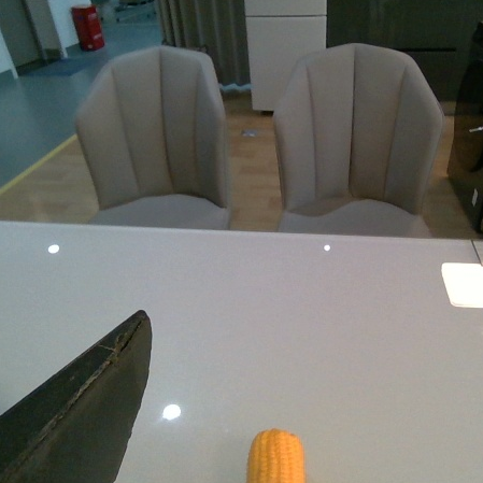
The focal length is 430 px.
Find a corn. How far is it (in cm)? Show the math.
Location: (275, 459)
Opposite edges: (247, 457), (304, 457)
Apparent size = 304 - 247 = 57 px
Real size ≈ 5.0 cm
Depth = focal length × real size / apparent size = 430 × 5.0 / 57 = 37.7 cm
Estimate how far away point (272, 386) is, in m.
0.50
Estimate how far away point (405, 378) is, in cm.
50.8
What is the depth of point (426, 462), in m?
0.42
